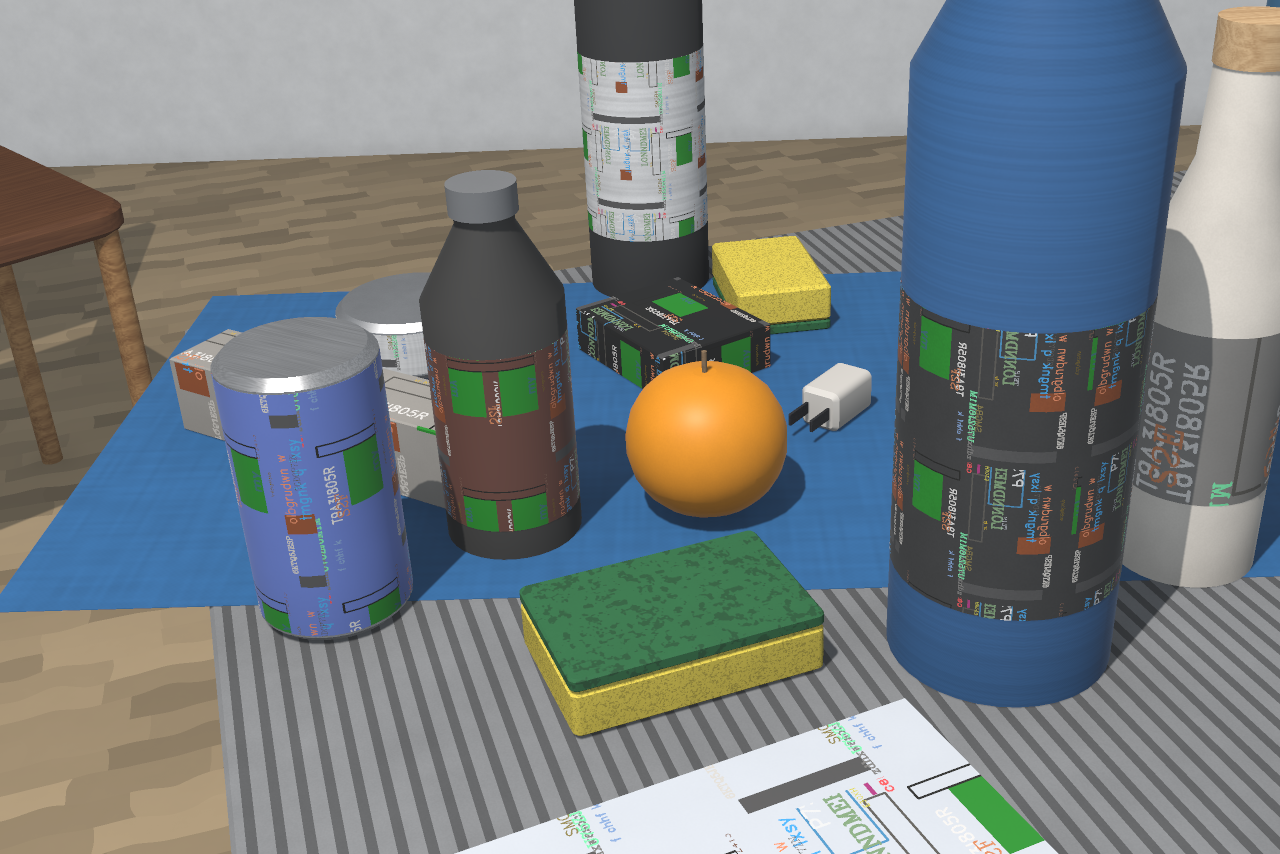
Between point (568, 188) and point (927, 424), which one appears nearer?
point (927, 424)

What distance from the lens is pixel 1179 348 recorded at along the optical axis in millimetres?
566

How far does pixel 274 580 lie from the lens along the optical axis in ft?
1.94

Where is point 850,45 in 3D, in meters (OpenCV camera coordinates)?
(0.453, -0.821, 3.110)

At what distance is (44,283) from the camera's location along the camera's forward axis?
264.7cm

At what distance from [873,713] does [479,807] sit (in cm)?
14.7

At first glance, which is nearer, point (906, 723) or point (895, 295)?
point (906, 723)

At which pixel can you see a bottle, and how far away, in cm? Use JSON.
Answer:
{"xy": [500, 378], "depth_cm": 61.0}

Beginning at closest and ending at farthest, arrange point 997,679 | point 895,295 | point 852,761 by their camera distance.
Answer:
1. point 852,761
2. point 997,679
3. point 895,295

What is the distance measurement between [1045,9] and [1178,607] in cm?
27.5

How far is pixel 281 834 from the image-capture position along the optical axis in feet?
1.66

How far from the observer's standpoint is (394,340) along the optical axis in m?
0.81

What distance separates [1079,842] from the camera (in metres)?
0.48

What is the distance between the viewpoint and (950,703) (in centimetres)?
55.0

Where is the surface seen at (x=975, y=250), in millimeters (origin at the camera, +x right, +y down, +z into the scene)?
(109, -57, 470)

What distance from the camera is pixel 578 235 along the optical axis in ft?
8.99

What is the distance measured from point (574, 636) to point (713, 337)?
0.28 meters

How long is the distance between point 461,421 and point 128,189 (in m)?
2.74
